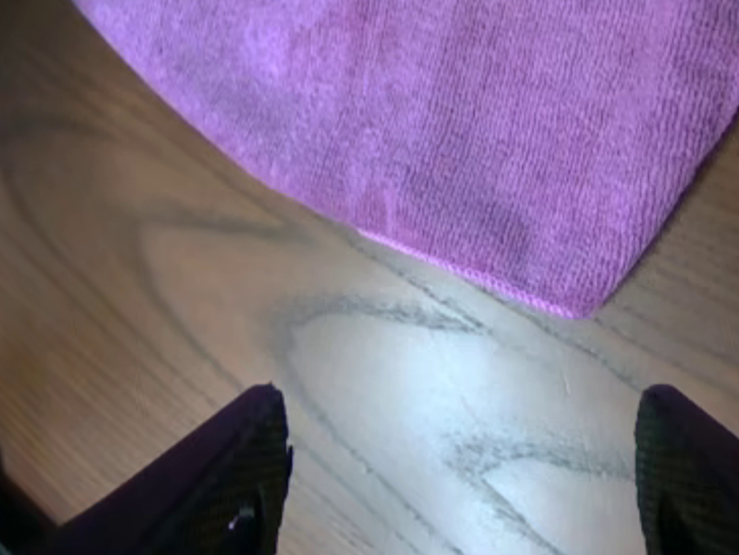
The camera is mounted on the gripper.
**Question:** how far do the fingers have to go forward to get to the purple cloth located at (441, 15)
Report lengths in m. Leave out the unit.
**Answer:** 0.165

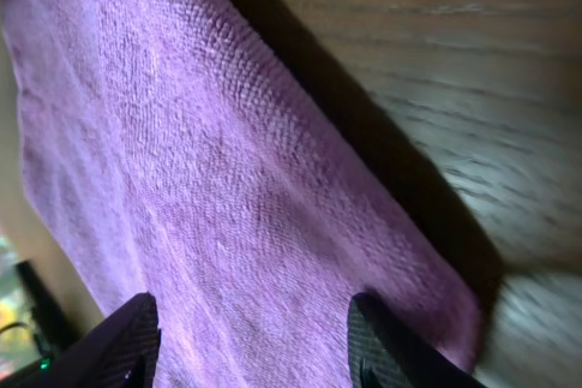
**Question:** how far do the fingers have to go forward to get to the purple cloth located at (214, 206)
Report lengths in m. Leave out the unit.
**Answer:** 0.038

